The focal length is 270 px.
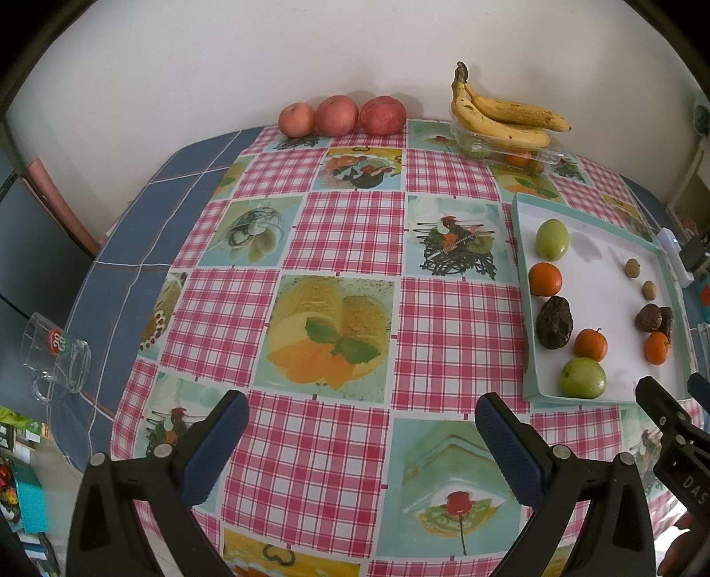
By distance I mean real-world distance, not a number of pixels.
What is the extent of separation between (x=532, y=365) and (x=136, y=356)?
1.364ft

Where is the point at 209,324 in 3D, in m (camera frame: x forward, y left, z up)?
(0.259, 0.159, -0.013)

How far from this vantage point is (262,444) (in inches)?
7.79

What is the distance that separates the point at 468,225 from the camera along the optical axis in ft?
0.948

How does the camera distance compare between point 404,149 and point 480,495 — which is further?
point 404,149

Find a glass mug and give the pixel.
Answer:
(56, 356)

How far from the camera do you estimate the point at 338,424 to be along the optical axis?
0.672ft

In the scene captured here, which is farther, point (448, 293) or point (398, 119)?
point (398, 119)

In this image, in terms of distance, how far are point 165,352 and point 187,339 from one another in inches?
1.32

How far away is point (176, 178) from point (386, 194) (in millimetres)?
451

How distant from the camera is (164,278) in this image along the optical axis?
296mm

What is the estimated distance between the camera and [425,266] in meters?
0.268

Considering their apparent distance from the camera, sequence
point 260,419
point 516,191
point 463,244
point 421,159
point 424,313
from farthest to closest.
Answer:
1. point 421,159
2. point 516,191
3. point 463,244
4. point 424,313
5. point 260,419

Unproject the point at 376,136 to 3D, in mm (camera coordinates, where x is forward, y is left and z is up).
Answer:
(401, -30, 304)

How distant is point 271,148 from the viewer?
1.353 ft

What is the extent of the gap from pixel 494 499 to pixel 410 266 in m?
0.232

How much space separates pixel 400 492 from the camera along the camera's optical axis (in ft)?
0.571

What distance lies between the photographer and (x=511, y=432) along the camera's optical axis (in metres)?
0.073
